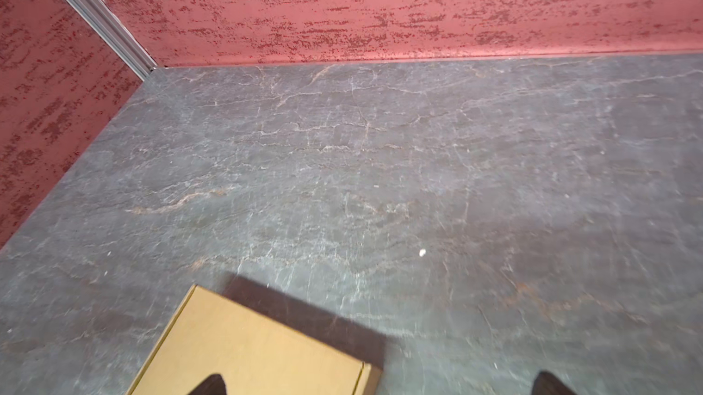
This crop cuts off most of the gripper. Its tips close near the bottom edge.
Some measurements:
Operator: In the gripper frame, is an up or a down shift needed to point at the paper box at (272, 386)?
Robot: Down.
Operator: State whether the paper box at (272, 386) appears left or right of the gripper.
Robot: Left.
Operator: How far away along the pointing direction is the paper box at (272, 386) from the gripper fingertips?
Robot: 10.3 centimetres.
